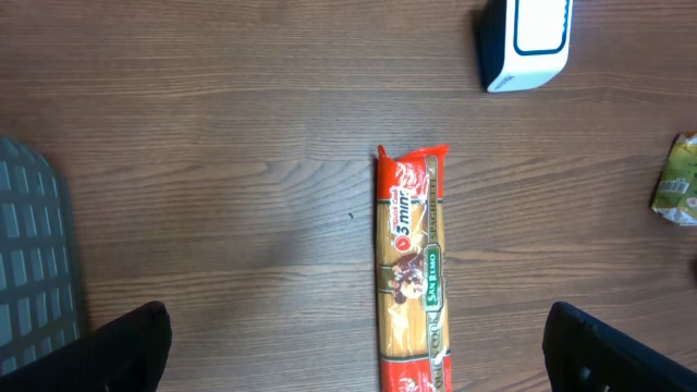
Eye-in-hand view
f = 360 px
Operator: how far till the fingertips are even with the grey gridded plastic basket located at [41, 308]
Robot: 0.143 metres.
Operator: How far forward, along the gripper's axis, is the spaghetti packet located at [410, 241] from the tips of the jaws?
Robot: 0.275 metres.
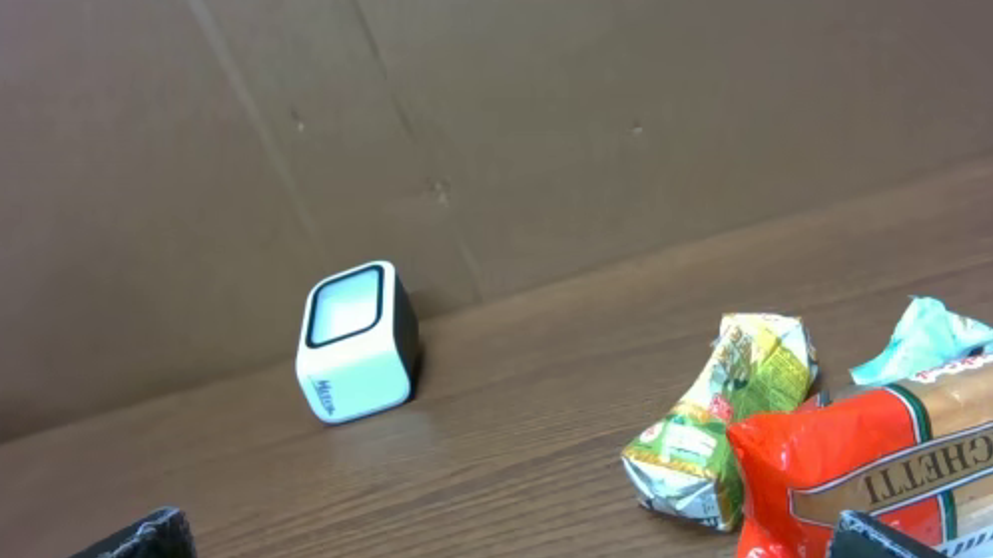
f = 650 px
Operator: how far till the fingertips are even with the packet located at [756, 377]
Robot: 0.235 metres.
